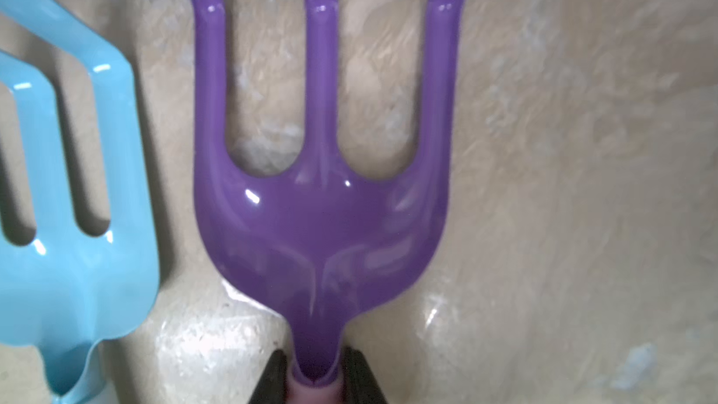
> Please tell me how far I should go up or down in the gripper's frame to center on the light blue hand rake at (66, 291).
2.1cm up
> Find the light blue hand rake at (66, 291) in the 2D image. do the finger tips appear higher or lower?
Lower
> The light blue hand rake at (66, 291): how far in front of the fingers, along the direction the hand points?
~1.2cm
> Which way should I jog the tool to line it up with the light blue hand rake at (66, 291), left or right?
Left
